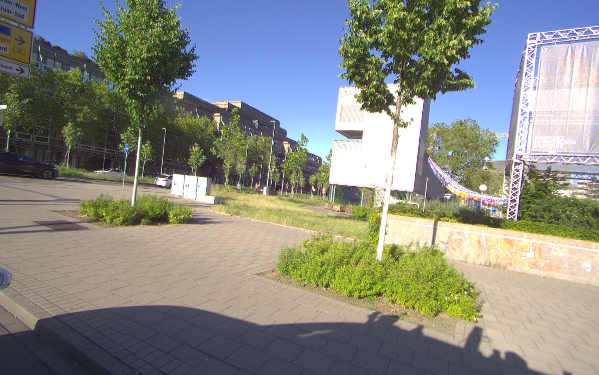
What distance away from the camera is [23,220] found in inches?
276

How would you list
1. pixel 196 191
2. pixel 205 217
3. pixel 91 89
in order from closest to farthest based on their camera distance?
pixel 205 217 < pixel 196 191 < pixel 91 89

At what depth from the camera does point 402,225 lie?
8744mm

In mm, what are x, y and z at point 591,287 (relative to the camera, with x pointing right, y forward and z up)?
(6202, 6572, -1889)

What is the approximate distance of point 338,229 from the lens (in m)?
10.2

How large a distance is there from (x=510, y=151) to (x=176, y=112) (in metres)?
15.7

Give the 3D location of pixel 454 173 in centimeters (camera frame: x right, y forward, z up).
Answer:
(3339, 6688, 469)

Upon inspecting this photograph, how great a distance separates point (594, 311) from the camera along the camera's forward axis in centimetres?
493

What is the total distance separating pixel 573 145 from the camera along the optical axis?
12047mm

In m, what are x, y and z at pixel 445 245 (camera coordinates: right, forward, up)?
(3.84, 8.16, -1.26)

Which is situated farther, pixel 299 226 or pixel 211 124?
pixel 211 124

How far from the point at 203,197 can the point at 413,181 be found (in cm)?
2154

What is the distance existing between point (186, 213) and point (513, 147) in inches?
579

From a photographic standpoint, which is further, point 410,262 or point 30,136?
point 30,136

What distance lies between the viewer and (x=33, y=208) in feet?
28.4

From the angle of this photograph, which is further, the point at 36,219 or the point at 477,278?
the point at 36,219

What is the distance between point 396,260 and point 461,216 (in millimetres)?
8471

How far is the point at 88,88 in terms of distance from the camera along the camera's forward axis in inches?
2027

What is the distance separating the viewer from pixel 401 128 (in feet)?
17.2

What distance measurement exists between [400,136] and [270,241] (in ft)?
13.2

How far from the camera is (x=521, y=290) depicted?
5.74 meters

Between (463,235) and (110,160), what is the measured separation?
75754mm

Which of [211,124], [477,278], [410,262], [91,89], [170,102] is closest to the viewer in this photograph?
[410,262]
